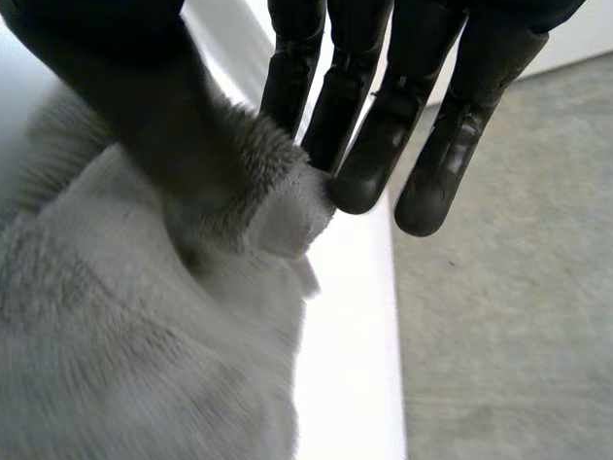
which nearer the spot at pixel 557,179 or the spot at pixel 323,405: the spot at pixel 323,405
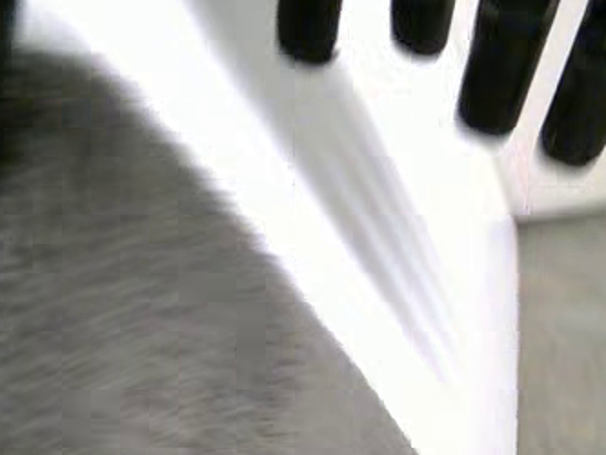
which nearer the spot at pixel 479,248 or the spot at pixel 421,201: the spot at pixel 421,201
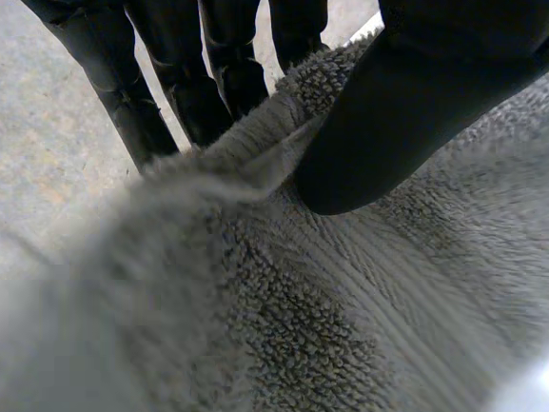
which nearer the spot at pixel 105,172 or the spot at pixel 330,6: the spot at pixel 105,172
